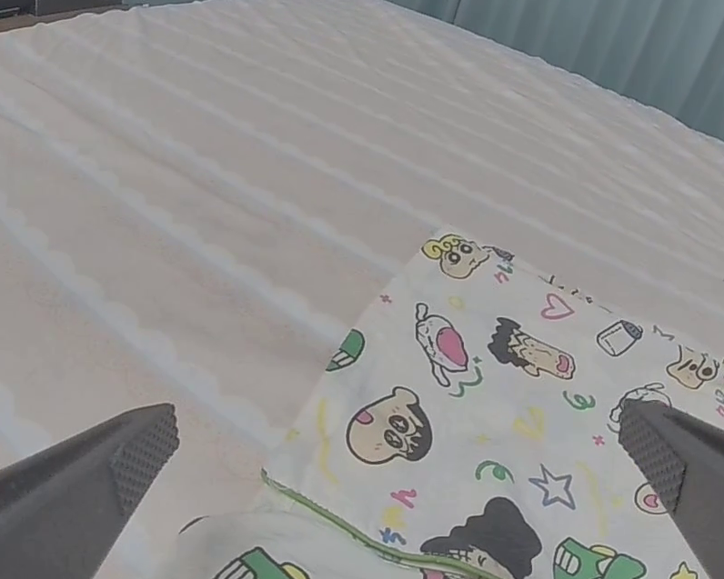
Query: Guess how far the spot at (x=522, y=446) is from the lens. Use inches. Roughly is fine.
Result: 10
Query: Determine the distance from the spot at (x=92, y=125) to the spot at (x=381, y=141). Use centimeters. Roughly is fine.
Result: 28
